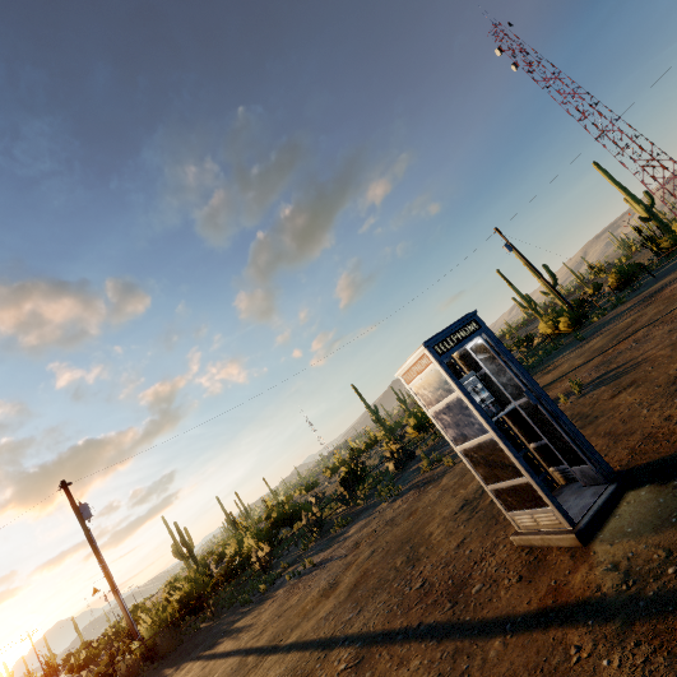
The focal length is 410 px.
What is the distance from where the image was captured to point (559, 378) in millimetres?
14567

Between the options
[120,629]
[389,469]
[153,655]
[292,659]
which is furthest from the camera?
[120,629]

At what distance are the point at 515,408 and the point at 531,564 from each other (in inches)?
74.7

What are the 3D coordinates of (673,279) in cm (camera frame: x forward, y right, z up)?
(1796, 1474, 254)

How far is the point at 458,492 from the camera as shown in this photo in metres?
9.61

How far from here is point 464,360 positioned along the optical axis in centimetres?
605

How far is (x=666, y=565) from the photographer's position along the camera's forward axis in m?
3.35

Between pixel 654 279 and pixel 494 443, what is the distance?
82.9 ft

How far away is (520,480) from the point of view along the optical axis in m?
4.74

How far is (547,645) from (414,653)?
1774 mm

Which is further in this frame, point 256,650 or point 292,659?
point 256,650

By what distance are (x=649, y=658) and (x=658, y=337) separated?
9.73 meters

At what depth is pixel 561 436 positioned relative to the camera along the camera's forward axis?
16.5ft

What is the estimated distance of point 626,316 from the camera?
17.3m

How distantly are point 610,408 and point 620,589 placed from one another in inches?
208

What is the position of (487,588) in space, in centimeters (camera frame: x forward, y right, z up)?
(487, 177, -297)

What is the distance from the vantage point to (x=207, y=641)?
41.9 feet

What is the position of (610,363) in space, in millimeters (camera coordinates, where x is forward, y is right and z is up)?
(11106, 7378, -713)

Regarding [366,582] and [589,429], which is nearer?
[589,429]

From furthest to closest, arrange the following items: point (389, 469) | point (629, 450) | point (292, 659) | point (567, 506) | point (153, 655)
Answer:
point (389, 469) > point (153, 655) > point (292, 659) > point (629, 450) > point (567, 506)

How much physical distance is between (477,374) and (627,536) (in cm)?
253

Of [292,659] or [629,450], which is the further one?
[292,659]

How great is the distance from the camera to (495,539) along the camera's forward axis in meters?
5.87
